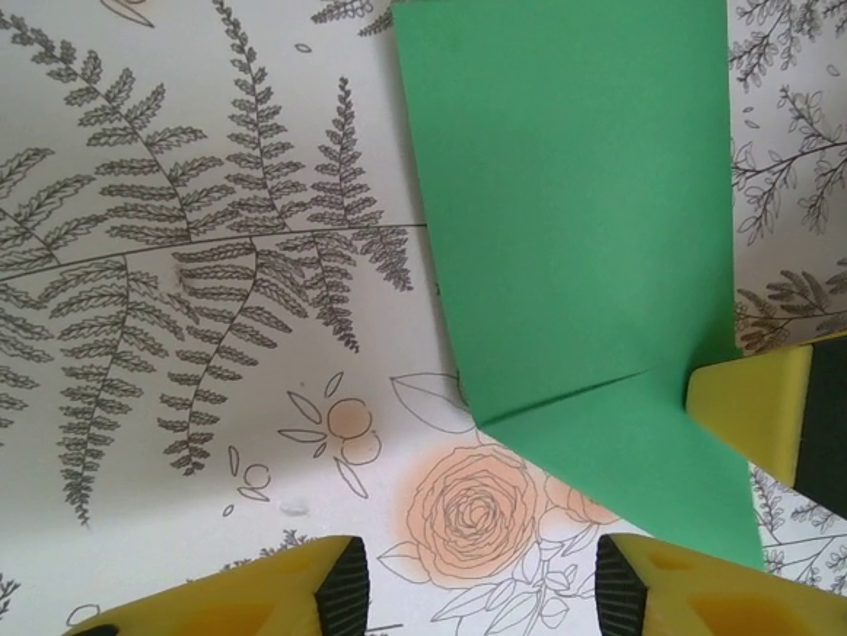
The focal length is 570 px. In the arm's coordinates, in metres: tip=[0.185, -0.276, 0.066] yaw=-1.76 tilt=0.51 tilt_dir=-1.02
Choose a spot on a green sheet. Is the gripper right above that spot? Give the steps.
Green sheet: pixel (572, 123)
Spot straight below the gripper: (398, 466)
Gap right in the picture ≈ 0.047 m
Gap up in the picture ≈ 0.086 m
Picture right, in the arm's axes = (cos(yaw), sin(yaw)) = (cos(-1.76), sin(-1.76)) = (-0.188, -0.982)
Picture up, in the arm's axes = (-sin(yaw), cos(yaw)) = (0.982, -0.188)
Move = gap right * picture right + gap up * picture up = 0.047 * (-0.188, -0.982) + 0.086 * (0.982, -0.188) = (0.076, -0.062) m
New position = tip + move = (0.185, -0.276) + (0.076, -0.062) = (0.261, -0.338) m
Distance to move = sqrt(0.076^2 + (-0.062)^2) = 0.098 m
Lined up (within 0.02 m)? 0.098 >= 0.02, so no
